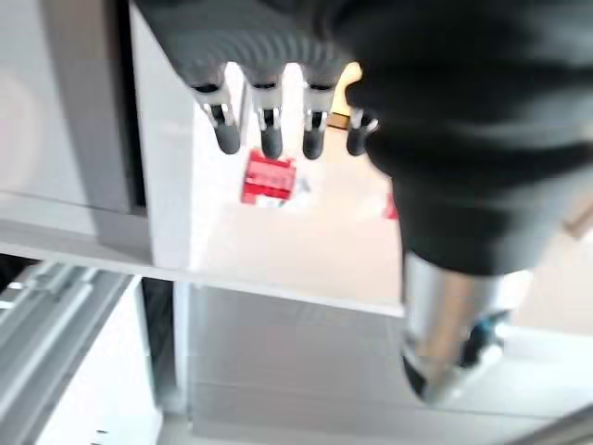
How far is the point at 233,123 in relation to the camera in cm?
15.3

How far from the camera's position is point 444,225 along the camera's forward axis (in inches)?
2.47

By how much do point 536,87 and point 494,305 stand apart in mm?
47

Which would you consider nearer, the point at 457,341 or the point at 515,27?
the point at 515,27

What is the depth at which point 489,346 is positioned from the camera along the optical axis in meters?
0.075

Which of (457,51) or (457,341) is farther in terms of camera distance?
(457,341)

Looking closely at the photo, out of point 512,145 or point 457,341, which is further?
point 457,341

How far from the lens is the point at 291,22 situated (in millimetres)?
64

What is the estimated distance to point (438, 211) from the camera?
0.203 feet

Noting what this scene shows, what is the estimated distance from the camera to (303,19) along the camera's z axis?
6.1cm

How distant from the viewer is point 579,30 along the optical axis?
40 millimetres

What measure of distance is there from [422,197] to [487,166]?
1.3 centimetres

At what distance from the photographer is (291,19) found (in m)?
0.062

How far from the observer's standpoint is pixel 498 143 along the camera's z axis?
5.0 cm

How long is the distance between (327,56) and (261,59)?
0.060 feet

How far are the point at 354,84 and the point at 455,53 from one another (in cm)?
2.2

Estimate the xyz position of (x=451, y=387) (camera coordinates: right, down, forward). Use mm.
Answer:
(44, 44, 86)

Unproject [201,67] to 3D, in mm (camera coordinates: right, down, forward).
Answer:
(-31, -53, 89)

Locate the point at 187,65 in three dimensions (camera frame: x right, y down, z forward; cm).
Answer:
(-3.4, -5.1, 8.6)

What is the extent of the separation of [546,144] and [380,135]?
2.9cm

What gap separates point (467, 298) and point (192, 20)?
92 mm
